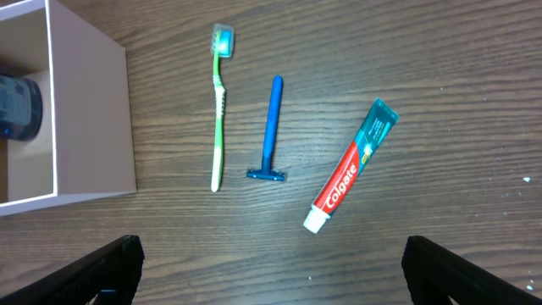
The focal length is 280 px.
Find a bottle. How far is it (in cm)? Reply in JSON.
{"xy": [21, 106], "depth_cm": 32.7}
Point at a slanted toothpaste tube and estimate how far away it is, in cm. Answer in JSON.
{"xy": [381, 119], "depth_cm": 27.3}
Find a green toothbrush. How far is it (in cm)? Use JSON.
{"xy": [223, 30], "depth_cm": 31.6}
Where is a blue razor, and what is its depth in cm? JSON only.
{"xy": [266, 174], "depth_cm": 28.9}
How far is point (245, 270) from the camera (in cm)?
28.9
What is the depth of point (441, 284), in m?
0.074
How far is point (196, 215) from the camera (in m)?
0.307
